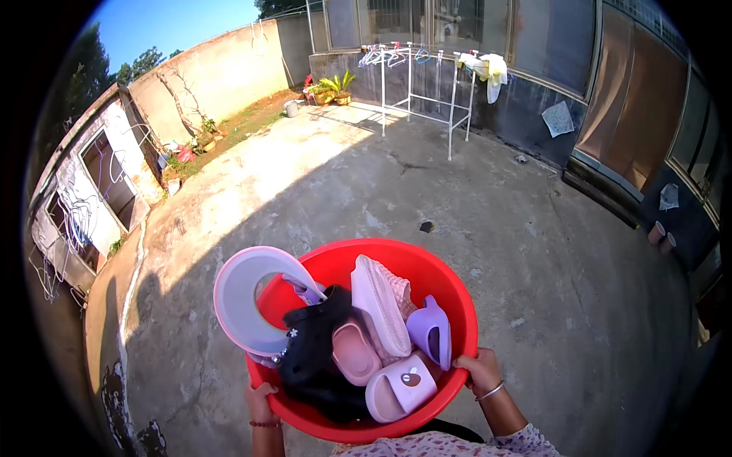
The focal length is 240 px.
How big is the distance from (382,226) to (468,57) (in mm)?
1953

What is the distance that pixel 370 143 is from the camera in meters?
3.258

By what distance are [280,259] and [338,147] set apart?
10.280ft

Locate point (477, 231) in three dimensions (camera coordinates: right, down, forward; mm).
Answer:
(850, 28, 1999)

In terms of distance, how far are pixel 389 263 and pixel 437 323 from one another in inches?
10.59

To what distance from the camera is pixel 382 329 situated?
0.396 meters

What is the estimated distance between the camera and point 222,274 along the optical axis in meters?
0.370

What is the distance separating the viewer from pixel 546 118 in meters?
2.513

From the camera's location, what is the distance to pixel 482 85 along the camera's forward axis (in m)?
2.519

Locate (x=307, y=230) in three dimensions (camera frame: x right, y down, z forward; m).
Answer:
(-0.710, 0.017, 2.142)

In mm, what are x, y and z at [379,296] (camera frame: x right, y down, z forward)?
(-6, 137, 463)

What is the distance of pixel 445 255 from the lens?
187.8 cm

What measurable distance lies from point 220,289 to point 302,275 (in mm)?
178

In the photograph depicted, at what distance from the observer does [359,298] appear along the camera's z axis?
45.7 cm

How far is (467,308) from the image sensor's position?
1.467ft

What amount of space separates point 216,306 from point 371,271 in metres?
0.343

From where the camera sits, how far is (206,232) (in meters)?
2.304
